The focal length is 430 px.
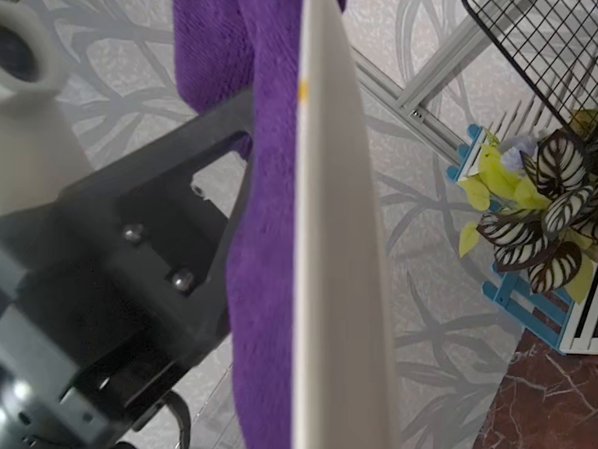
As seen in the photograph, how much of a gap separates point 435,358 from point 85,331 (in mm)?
709

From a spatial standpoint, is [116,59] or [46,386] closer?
[46,386]

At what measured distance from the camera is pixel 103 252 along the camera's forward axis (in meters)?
0.154

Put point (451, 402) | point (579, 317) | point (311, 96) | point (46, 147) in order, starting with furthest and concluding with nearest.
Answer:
1. point (451, 402)
2. point (579, 317)
3. point (46, 147)
4. point (311, 96)

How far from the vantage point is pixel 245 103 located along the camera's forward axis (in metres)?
0.140

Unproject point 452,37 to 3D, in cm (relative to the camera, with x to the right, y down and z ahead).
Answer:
(21.6, -24.1, 59.2)

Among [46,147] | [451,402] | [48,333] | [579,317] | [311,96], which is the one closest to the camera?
[311,96]

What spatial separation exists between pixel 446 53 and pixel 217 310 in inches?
22.36

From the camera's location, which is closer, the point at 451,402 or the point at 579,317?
the point at 579,317

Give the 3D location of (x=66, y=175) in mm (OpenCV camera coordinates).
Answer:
(-85, -17, 186)

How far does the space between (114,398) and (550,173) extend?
1.244ft

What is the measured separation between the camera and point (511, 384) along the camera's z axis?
2.154 feet

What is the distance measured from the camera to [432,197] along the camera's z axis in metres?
0.789

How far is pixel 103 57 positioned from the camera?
752 millimetres

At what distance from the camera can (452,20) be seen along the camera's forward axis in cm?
59.2

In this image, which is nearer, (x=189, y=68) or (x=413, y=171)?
(x=189, y=68)

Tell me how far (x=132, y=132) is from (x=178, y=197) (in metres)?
0.623

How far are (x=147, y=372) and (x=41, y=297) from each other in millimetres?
37

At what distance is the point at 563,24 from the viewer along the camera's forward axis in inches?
18.90

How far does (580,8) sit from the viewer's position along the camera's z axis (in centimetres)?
46.1

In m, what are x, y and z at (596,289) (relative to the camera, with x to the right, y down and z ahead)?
(0.441, 0.089, 0.574)

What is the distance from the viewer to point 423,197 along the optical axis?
2.585ft

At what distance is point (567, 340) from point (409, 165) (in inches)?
15.28
